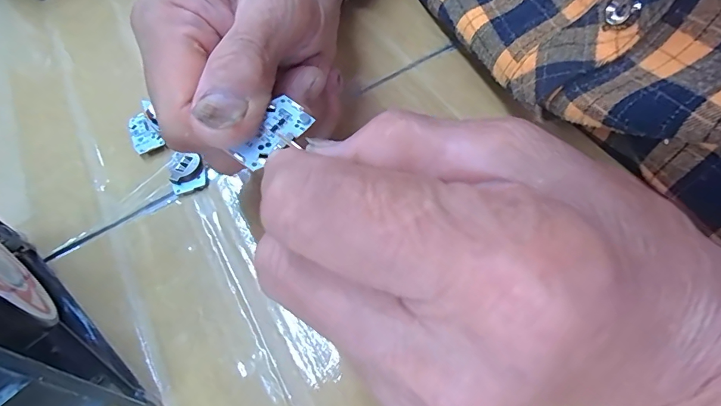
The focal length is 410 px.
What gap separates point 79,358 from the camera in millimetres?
147

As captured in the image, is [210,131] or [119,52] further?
[119,52]

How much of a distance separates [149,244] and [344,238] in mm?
160

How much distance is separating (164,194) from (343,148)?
5.46 inches

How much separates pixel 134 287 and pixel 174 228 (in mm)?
32

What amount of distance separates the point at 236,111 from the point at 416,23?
0.184m

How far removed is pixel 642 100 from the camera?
0.503ft

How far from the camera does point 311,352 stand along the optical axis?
16.9 cm

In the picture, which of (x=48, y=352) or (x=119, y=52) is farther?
(x=119, y=52)

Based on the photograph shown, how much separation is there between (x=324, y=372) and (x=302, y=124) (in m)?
0.098

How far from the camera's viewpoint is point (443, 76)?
24.5 centimetres

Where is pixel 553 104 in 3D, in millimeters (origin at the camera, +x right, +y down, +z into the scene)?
(87, -45, 186)

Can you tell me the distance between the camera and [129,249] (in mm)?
200

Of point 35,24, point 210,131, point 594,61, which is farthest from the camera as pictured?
point 35,24

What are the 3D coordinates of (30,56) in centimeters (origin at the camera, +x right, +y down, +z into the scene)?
(-23.0, -10.2, 28.0)

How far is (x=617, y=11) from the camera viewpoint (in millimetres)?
168

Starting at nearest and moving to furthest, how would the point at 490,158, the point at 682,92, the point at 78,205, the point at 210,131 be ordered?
the point at 490,158 < the point at 210,131 < the point at 682,92 < the point at 78,205

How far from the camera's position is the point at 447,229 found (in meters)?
0.070

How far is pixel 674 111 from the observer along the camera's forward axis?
14.2 centimetres

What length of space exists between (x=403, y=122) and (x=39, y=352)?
142 mm

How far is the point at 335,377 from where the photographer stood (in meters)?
0.163

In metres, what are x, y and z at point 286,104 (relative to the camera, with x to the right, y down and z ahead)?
(-0.026, -0.035, 0.144)

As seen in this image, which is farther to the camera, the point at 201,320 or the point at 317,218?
the point at 201,320
